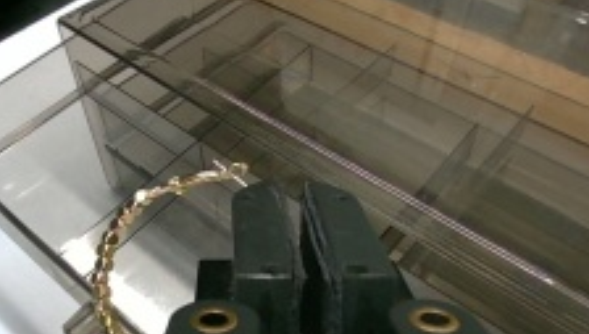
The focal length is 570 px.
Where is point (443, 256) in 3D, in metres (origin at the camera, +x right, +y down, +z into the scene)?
(0.041, 0.025, 0.161)

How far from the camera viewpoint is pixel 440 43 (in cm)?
26.3

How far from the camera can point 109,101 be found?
23.3cm

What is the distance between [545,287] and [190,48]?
0.190m

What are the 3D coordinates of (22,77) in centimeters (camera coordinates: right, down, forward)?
(-11.0, -3.6, 22.2)

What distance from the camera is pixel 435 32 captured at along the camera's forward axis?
0.863ft

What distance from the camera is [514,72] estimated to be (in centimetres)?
24.6

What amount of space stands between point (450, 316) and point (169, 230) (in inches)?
8.55

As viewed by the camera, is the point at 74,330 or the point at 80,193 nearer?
the point at 74,330

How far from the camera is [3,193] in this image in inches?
11.54

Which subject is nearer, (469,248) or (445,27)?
(469,248)

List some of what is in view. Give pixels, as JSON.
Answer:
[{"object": "gold bracelet", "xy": [124, 253]}]

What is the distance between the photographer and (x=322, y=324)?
82 millimetres

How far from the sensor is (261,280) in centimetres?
7.7

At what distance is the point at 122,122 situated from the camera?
237mm

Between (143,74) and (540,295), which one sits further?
(143,74)
